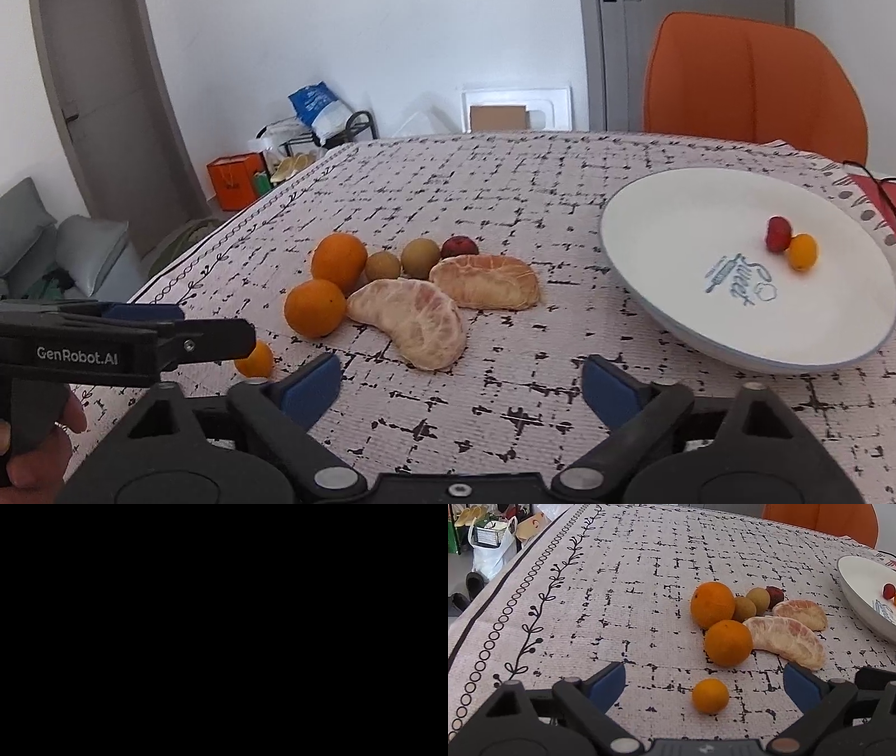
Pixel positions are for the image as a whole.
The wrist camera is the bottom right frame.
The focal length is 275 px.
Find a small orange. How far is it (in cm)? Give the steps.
Pixel: (710, 695)
Endpoints: (696, 710), (723, 683)
Span in pixels = sqrt((723 - 696)^2 + (710 - 683)^2) = 38 px
True span: about 2.6 cm
Distance from the camera = focal length * true span / span in pixels = 275 * 2.6 / 38 = 18.8 cm
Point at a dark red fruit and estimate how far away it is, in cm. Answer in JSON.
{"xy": [774, 594], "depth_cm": 29.1}
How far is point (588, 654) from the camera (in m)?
0.196
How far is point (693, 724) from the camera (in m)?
0.172
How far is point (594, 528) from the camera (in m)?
0.372
